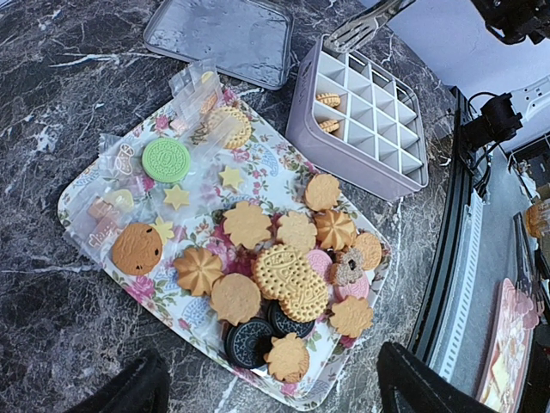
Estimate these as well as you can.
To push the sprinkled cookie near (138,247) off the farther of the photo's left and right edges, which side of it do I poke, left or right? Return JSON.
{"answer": "left"}
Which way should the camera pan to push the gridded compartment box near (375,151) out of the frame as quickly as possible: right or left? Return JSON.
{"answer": "left"}
